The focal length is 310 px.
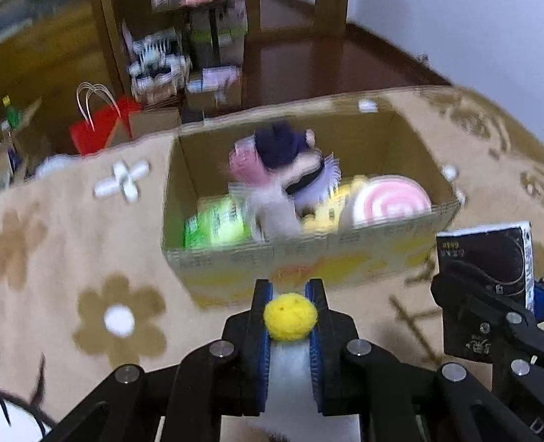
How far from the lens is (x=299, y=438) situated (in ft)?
0.719

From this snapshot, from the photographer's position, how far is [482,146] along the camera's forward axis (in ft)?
1.381

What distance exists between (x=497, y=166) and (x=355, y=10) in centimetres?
201.2

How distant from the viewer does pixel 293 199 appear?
1.028 ft

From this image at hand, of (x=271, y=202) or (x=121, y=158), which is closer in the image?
(x=271, y=202)

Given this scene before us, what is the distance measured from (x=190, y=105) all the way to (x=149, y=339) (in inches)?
44.05

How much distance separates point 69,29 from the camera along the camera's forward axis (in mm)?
903

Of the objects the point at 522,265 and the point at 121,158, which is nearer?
the point at 522,265

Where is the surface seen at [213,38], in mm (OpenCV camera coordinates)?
(-261, -776, 1138)

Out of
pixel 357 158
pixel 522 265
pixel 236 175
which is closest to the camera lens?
pixel 522 265

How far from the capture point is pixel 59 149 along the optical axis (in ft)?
3.854

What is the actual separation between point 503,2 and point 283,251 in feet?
4.818

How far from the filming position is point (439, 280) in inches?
5.05

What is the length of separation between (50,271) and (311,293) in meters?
0.366

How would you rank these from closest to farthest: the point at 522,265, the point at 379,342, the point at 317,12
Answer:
1. the point at 522,265
2. the point at 379,342
3. the point at 317,12

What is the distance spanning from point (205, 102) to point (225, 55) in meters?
0.418

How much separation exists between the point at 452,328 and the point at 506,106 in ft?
4.730

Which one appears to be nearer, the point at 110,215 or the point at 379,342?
the point at 379,342

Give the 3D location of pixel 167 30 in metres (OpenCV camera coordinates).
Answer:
(-0.521, -0.909, 1.223)

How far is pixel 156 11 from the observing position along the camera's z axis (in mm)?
935

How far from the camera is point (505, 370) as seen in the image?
67mm

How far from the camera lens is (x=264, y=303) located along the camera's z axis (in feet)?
0.342

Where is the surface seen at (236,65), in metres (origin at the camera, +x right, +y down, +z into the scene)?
(-0.203, -0.834, 1.510)
